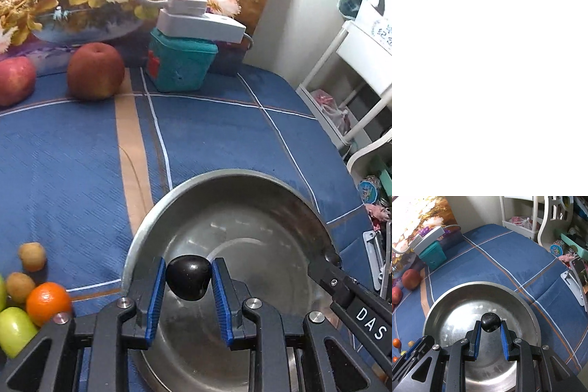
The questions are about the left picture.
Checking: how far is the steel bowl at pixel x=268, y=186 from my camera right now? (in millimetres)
214 millimetres
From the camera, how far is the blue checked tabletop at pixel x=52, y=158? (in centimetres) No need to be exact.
18 centimetres
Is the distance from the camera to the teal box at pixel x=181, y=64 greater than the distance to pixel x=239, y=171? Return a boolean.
true
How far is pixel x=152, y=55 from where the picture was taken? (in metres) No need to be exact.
0.25 metres
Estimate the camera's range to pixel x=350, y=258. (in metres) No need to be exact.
0.26 metres
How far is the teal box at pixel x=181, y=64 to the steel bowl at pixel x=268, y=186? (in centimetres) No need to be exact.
19 centimetres
